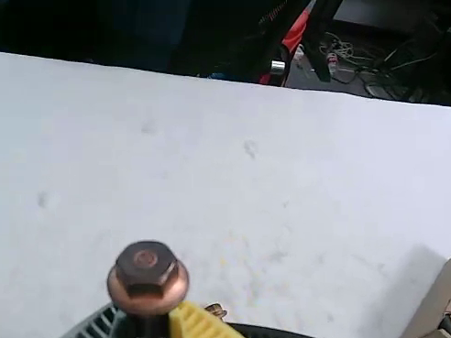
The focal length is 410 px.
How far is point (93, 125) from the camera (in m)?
0.436
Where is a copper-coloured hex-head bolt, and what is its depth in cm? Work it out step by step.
Location: (147, 279)
Edge pixels: (120, 307), (174, 253)
Apparent size = √((174 - 120)² + (307 - 253)²) = 76 px
Actual size ≈ 2.2 cm
Distance = focal length · actual size / apparent size = 410 · 2.2 / 76 = 11.9 cm
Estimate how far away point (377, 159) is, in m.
0.493
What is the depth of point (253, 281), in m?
0.364
